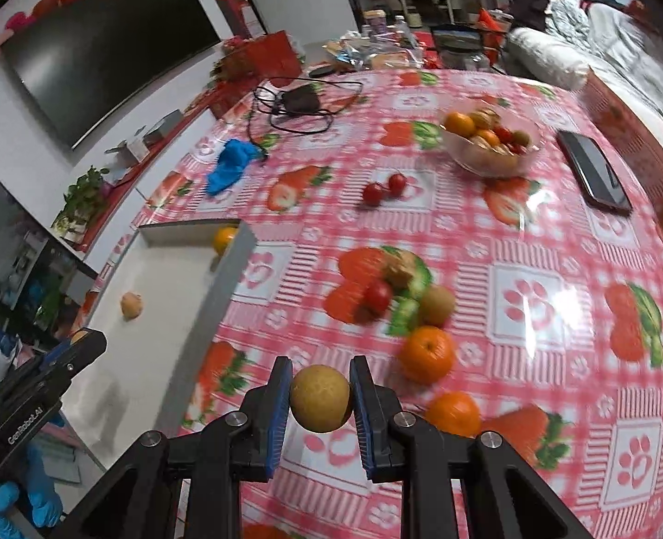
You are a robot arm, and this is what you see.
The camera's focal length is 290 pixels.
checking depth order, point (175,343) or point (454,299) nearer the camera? The closer one is point (454,299).
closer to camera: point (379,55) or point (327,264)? Pretty sure it's point (327,264).
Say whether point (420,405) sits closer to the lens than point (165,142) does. yes
